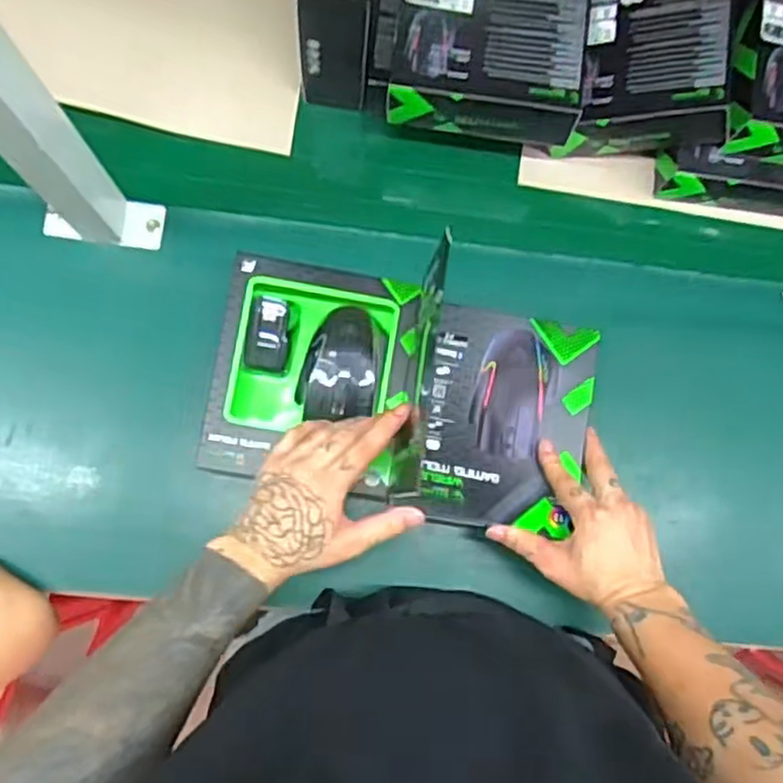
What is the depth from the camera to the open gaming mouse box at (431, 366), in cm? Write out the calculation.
Edges: (220, 338), (591, 409)
True size across the view ≈ 32.2 cm
Apparent size = √((591 − 220)² + (409 − 338)²) = 378 px
Focal length ≈ 730 px
Distance from the camera = focal length × true size ÷ apparent size = 730 × 32.2 ÷ 378 = 62.2 cm
